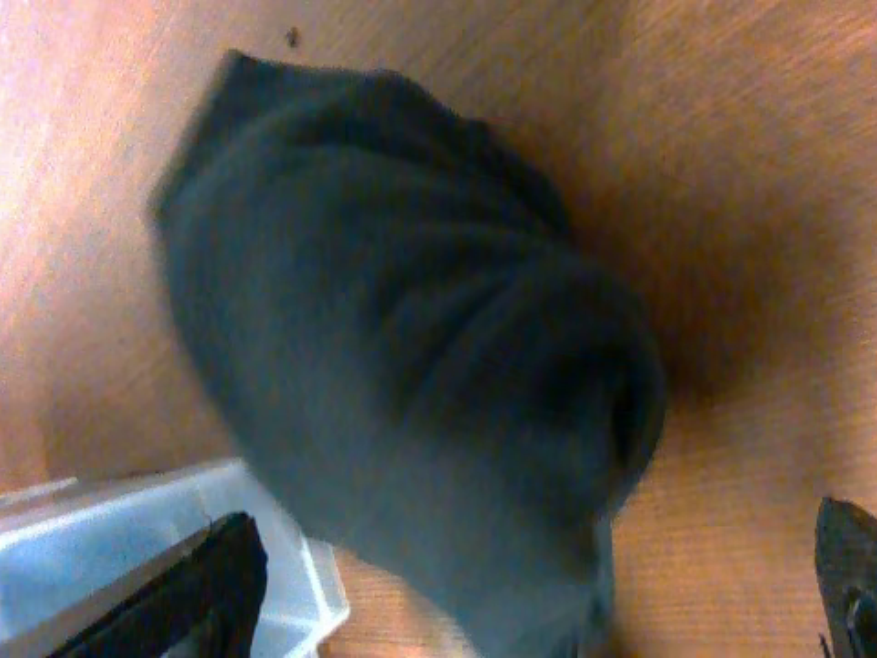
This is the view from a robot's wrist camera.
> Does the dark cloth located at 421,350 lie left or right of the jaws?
My answer: left.
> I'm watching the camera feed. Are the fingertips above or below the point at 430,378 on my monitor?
The fingertips appear below the point at 430,378 in the picture.
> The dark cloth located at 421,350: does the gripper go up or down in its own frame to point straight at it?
Move up.
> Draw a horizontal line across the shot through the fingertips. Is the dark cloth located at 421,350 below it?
No.
